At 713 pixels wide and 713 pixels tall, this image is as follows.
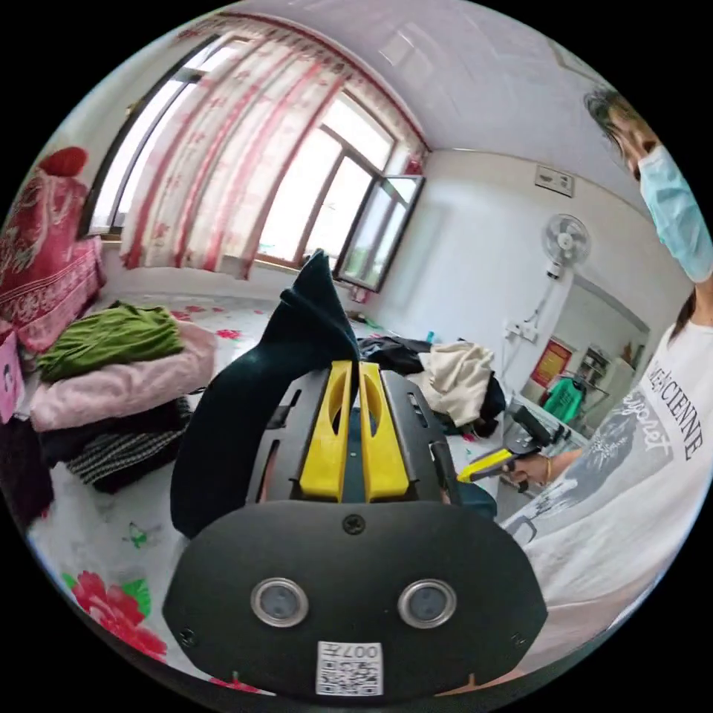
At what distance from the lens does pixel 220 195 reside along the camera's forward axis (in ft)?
3.777

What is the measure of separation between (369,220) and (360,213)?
18.3cm

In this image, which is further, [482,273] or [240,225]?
[482,273]

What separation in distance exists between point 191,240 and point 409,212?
2.406 meters

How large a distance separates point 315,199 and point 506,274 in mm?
2409

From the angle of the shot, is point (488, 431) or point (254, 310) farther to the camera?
point (254, 310)

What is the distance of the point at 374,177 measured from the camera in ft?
7.439

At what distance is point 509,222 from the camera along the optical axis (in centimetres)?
179.2

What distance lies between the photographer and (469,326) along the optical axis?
2.277 m

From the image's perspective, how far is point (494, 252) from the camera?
1983 millimetres

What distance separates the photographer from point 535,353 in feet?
6.012

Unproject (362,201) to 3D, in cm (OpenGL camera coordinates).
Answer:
(5.2, 222.7, -241.4)

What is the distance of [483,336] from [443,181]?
7.455 feet

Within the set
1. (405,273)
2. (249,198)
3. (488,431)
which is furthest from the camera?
(405,273)

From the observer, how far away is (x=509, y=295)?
76.87 inches

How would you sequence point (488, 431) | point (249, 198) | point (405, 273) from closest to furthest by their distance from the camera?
point (488, 431) → point (249, 198) → point (405, 273)

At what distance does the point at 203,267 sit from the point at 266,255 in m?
0.682

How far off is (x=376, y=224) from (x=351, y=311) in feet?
4.507

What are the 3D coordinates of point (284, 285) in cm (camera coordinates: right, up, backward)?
(-79.4, 81.6, -207.2)

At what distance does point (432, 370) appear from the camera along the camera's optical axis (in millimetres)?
1174

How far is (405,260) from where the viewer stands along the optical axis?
8.731 feet

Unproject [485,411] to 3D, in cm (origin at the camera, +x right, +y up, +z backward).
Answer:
(71.3, -27.5, -103.0)

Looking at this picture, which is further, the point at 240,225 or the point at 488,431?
the point at 240,225
